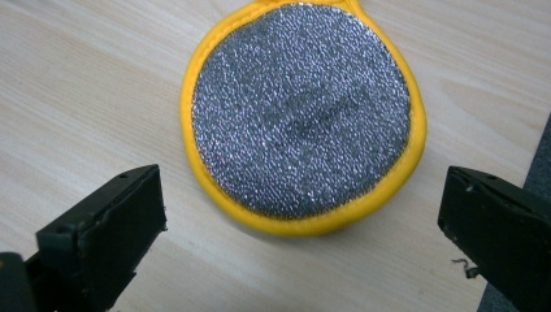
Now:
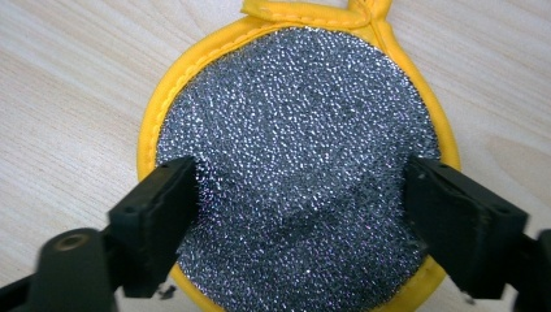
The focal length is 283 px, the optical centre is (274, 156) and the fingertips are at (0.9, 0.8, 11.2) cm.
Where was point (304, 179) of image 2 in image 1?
[304, 97]
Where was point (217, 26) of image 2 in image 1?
[234, 10]
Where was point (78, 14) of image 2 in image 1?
[134, 13]
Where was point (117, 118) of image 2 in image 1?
[163, 84]
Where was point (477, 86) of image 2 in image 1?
[430, 47]
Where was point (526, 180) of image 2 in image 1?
[476, 112]
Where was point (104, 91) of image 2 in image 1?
[153, 65]
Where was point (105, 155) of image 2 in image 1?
[153, 111]
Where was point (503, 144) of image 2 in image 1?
[455, 87]
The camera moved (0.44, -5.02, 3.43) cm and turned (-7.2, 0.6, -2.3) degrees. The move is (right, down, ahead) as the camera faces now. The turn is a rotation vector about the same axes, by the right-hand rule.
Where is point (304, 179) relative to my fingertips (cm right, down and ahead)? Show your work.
Match in image 1: (304, 97)
Lens distortion: small
With the camera's turn undone = (304, 97) rotated by (7.2, -0.6, 2.3) degrees = (305, 60)
Shift in y = 60 - 179 = -119 px
Pixels from centre = 60 - 156 = -96 px
Depth = (focal length * move down - pixels from centre * move ahead) / shift = (283 * (-5.02) - (-96) * 3.43) / (-119) = (-1420.66 - (-329.28)) / (-119) = -1091.38 / (-119) = 9.2 cm
Right of the camera = (x - centre x) * depth / focal length = (304 - 274) * 9.2 / 283 = 1.0 cm
Down from the camera = (y - centre y) * depth / focal length = (179 - 156) * 9.2 / 283 = 0.7 cm
From the fingertips = (right, down, depth) - fingertips = (1.0, 0.7, 9.2) - (0.9, 0.8, 11.2) = (0.1, -0.1, -2.0) cm
Between the fingers? yes
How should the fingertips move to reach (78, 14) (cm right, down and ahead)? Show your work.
Match in image 1: (134, 13)
Lens distortion: small
With the camera's turn undone = (134, 13) rotated by (7.2, -0.6, 2.3) degrees = (126, -42)
Shift in y = -42 - 14 = -56 px
Pixels from centre = -42 - 156 = -198 px
Depth = (focal length * move down - pixels from centre * move ahead) / shift = (283 * (-5.02) - (-198) * 3.43) / (-56) = (-1420.66 - (-679.14)) / (-56) = -741.52 / (-56) = 13.2 cm
Right of the camera = (x - centre x) * depth / focal length = (78 - 274) * 13.2 / 283 = -9.1 cm
Down from the camera = (y - centre y) * depth / focal length = (14 - 156) * 13.2 / 283 = -6.6 cm
From the fingertips = (right, down, depth) - fingertips = (-9.1, -6.6, 13.2) - (0.9, 0.8, 11.2) = (-10.0, -7.4, 2.0) cm
Between the fingers? no
